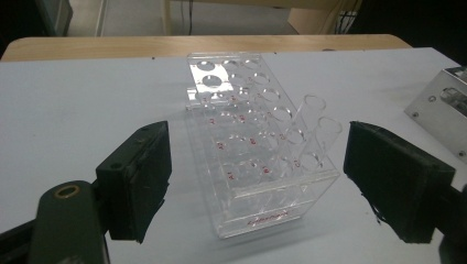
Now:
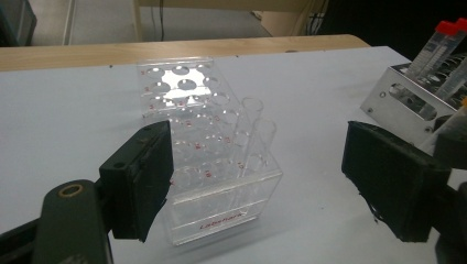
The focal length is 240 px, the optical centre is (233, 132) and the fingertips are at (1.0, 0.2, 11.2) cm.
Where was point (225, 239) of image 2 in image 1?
[269, 236]
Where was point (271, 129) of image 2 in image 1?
[336, 128]
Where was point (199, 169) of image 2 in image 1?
[255, 165]
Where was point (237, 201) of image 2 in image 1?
[289, 199]
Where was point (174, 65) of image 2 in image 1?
[223, 59]
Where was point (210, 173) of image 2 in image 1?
[267, 169]
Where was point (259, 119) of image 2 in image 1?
[322, 117]
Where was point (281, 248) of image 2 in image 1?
[326, 250]
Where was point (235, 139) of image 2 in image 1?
[289, 136]
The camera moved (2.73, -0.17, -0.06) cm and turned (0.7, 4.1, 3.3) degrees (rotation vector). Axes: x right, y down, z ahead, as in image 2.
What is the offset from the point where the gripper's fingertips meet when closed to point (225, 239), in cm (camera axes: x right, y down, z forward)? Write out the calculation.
Match in image 1: (269, 236)
Lens distortion: small
Corrected for the turn = (269, 236) rotated by (-0.7, -4.1, -3.3) degrees = (258, 237)
Disparity in x = 258 - 225 = 33 px
Pixels from centre = 258 - 233 = 25 px
Depth = (focal length · move right - pixels from centre · move ahead) / disparity = (240 · 2.73 - 25 · (-0.06)) / 33 = (655.2 - (-1.5)) / 33 = 656.7 / 33 = 19.9 cm
Right of the camera = (x - centre x) · depth / focal length = (225 - 233) · 19.9 / 240 = -0.7 cm
Down from the camera = (y - centre y) · depth / focal length = (239 - 132) · 19.9 / 240 = 8.9 cm
Offset = (right, down, depth) - fingertips = (-0.7, 8.9, 19.9) - (1.0, 0.2, 11.2) = (-1.7, 8.7, 8.7) cm
Is that point where the fingertips would close? no
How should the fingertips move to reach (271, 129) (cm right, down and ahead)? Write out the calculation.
Match in image 1: (336, 128)
Lens distortion: small
Corrected for the turn = (336, 128) rotated by (-0.7, -4.1, -3.3) degrees = (316, 126)
Disparity in x = 316 - 271 = 45 px
Pixels from centre = 316 - 233 = 83 px
Depth = (focal length · move right - pixels from centre · move ahead) / disparity = (240 · 2.73 - 83 · (-0.06)) / 45 = (655.2 - (-4.98)) / 45 = 660.18 / 45 = 14.7 cm
Right of the camera = (x - centre x) · depth / focal length = (271 - 233) · 14.7 / 240 = 2.3 cm
Down from the camera = (y - centre y) · depth / focal length = (129 - 132) · 14.7 / 240 = -0.2 cm
Offset = (right, down, depth) - fingertips = (2.3, -0.2, 14.7) - (1.0, 0.2, 11.2) = (1.3, -0.4, 3.5) cm
Is that point where the fingertips would close? no
